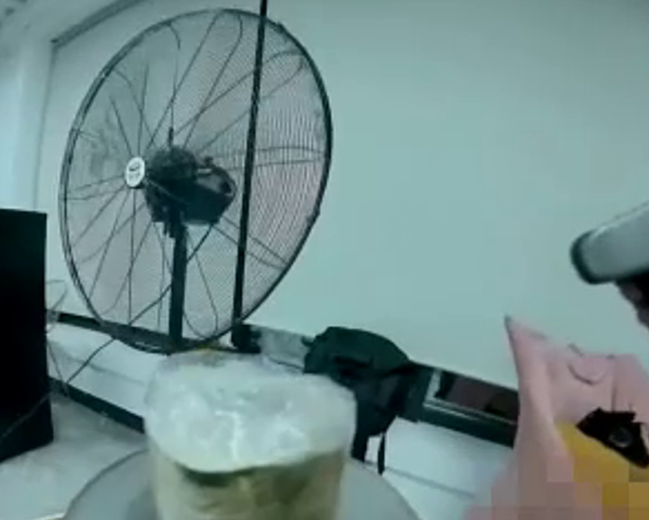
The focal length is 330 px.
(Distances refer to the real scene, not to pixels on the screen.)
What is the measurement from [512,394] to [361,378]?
727mm

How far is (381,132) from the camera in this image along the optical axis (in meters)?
1.477

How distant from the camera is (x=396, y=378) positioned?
3.809 ft

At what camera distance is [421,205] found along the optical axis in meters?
1.403

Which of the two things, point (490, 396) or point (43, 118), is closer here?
point (490, 396)

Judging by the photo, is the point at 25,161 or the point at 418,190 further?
the point at 25,161

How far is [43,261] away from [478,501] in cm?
198.5

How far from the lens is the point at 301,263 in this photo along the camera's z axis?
1521 millimetres

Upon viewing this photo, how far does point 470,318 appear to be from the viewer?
1.305 metres

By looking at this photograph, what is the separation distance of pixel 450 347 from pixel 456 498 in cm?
57.2

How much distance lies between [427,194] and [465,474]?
1050mm

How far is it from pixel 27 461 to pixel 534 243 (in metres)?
2.281

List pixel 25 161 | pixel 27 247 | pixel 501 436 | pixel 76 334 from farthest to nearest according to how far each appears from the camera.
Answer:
pixel 25 161 → pixel 76 334 → pixel 501 436 → pixel 27 247

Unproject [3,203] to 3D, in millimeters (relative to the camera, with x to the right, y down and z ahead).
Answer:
(-2465, -684, 2045)

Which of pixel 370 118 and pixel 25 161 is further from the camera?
pixel 25 161

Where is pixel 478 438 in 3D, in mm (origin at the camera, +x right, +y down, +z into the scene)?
(706, 708, 1308)

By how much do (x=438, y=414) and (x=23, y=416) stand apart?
187.8 centimetres

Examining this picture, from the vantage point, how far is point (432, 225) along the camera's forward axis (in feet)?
4.538

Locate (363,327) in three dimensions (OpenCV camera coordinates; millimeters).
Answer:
(166, 274, 1414)

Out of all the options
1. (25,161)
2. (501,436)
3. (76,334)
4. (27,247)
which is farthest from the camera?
(25,161)

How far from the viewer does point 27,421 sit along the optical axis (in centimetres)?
98.0

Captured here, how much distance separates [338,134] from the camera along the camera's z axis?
1528mm

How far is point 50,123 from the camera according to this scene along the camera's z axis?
2.211m
